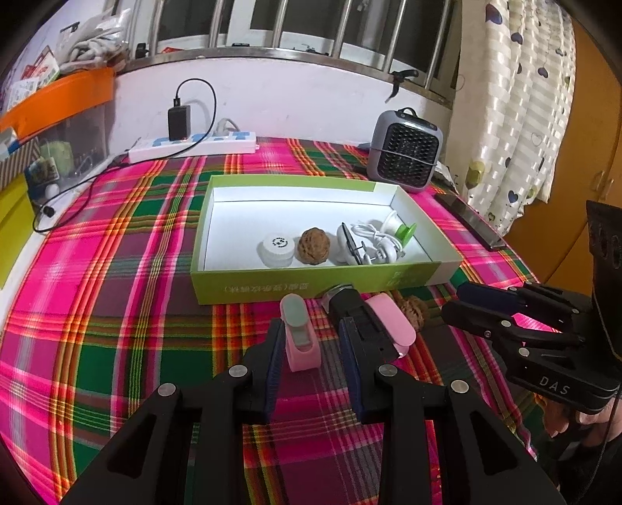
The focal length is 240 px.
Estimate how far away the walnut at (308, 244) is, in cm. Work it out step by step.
Actual size ~ 2.7 cm
Opposite edges: (297, 243), (329, 248)
Size in pixels = sqrt((329 - 297)**2 + (248 - 243)**2) = 32 px
Depth = focal length * actual size / size in pixels = 240 * 2.7 / 32 = 20.2 cm
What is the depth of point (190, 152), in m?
0.353
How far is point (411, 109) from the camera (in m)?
0.330
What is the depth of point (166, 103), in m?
0.355
